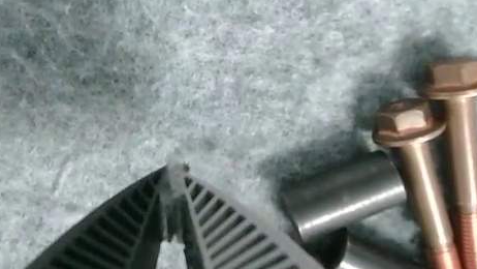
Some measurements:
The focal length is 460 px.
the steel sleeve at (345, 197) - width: 17 mm.
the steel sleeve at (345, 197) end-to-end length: 35 mm.
